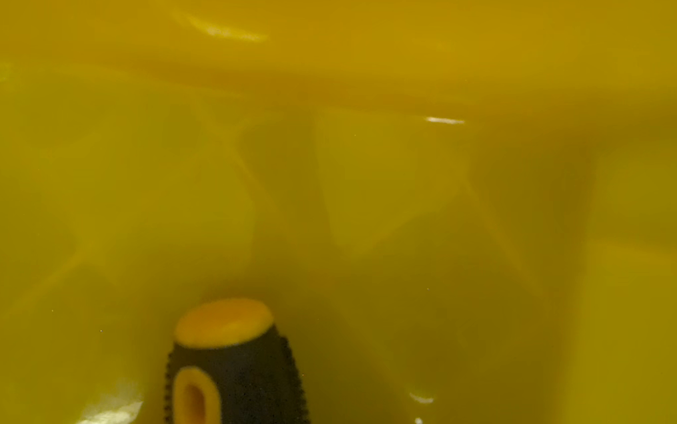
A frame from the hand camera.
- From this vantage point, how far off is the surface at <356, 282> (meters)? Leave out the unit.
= 0.097
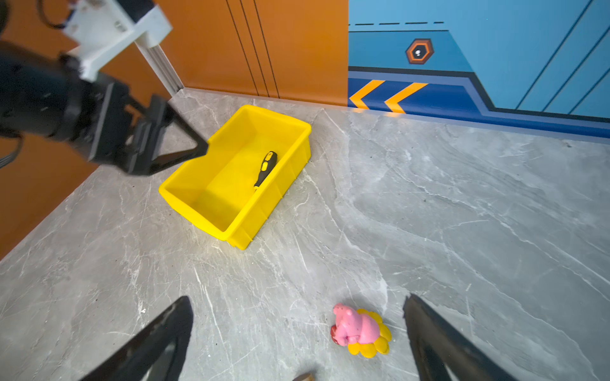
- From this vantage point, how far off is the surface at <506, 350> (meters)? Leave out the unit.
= 0.239
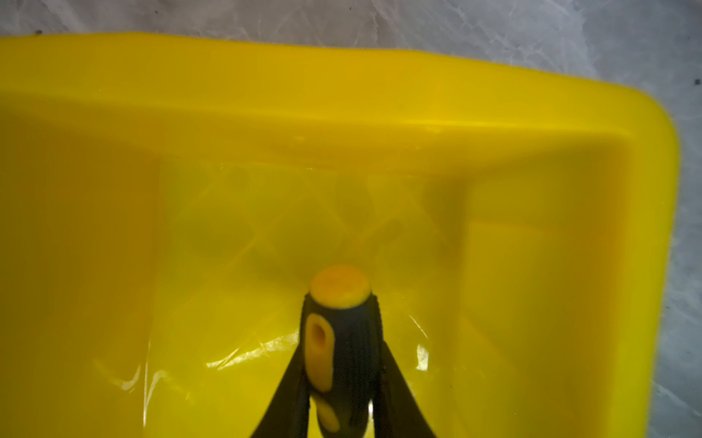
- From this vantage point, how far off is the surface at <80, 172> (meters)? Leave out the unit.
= 0.084
